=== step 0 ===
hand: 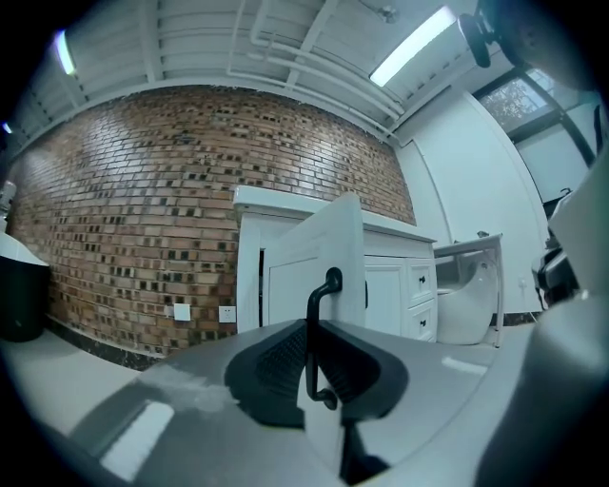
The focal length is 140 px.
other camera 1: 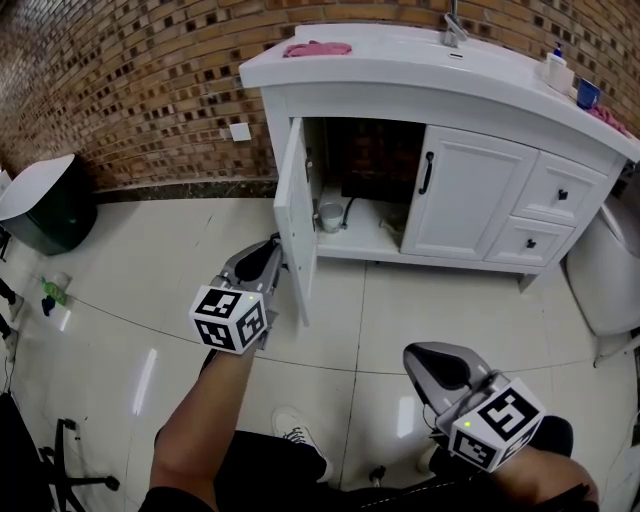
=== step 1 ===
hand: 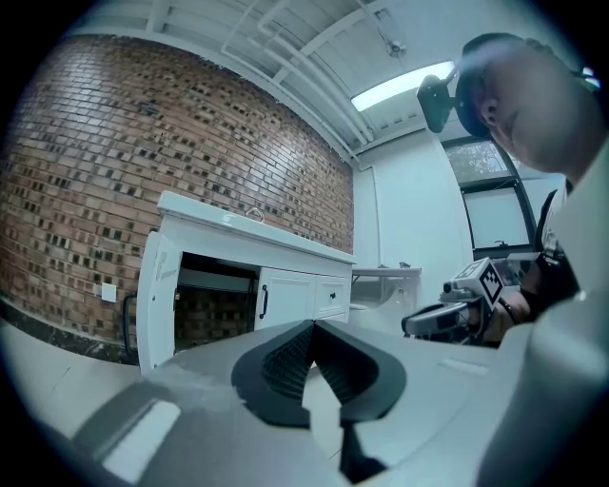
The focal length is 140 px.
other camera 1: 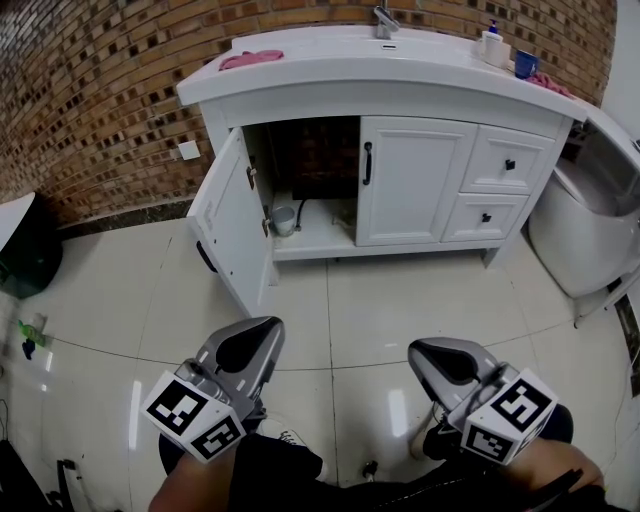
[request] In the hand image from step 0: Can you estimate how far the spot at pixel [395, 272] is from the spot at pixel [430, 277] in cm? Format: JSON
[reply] {"value_cm": 38.2}
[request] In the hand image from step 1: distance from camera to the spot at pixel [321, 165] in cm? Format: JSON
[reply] {"value_cm": 153.0}
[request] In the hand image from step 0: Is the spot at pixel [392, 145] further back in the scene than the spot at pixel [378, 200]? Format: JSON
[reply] {"value": true}
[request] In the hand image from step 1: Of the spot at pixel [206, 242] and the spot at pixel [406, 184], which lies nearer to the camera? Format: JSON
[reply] {"value": "spot at pixel [206, 242]"}
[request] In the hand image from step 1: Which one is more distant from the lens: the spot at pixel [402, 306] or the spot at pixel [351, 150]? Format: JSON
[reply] {"value": "spot at pixel [351, 150]"}
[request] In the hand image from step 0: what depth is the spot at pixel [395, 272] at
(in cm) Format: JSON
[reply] {"value_cm": 51.0}
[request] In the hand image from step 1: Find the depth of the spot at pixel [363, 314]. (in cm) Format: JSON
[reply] {"value_cm": 105.0}
